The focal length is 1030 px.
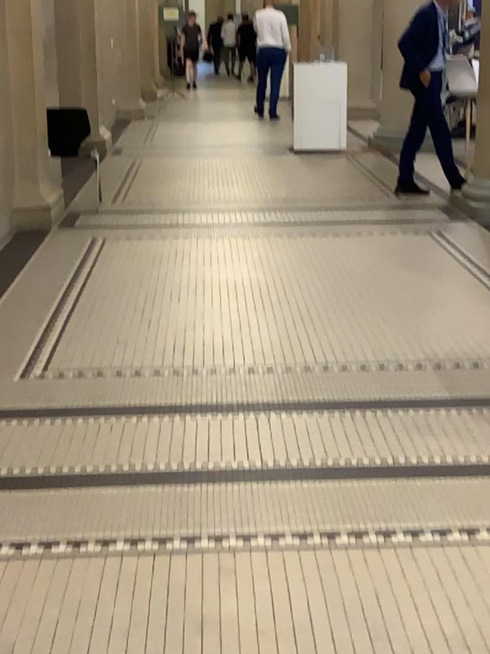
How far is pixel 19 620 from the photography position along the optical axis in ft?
8.72

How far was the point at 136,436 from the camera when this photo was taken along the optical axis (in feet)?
12.4

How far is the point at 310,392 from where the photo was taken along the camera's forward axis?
4183mm

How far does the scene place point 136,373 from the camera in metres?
4.40

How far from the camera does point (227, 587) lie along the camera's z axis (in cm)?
281

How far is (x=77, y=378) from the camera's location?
14.3 ft

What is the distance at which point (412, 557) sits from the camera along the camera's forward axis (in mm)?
2951

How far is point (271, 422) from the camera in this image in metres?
3.92
